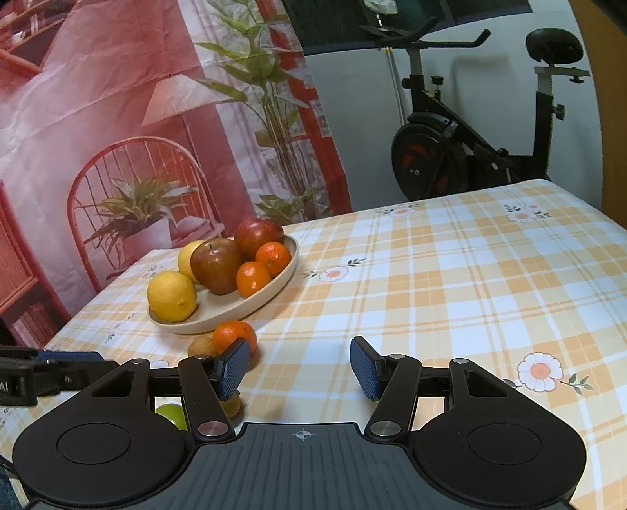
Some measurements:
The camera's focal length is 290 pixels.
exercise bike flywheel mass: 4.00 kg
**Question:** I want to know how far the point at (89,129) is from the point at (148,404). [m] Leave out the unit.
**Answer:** 0.814

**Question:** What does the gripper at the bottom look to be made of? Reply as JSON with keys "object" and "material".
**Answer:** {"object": "gripper", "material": "black plastic or coated metal"}

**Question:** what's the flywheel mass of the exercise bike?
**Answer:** 4.00 kg

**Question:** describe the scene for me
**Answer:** A table with a checked, flowered cloth holds a pale plate of fruit, with more fruit on the cloth near the gripper. Behind it are a printed hanging showing a chair and plants, and a black exercise bike by a pale wall. Black gripper parts fill the bottom of the frame.

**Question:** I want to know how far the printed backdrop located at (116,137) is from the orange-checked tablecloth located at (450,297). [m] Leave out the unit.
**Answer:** 0.813

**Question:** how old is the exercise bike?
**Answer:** Can't tell the bike's age from a photo.

